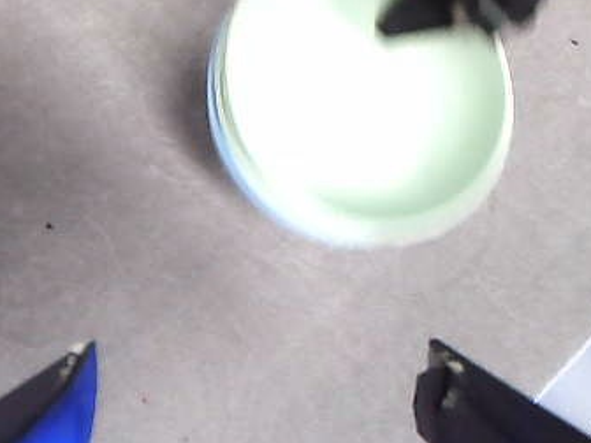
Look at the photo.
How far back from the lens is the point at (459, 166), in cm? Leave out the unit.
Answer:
41.0
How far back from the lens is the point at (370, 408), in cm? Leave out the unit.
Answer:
43.8
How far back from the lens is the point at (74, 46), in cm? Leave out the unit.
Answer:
48.0
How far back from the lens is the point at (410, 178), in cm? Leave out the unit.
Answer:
41.3
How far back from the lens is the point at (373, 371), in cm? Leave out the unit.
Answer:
44.5
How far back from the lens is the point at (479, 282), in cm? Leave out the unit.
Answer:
47.0
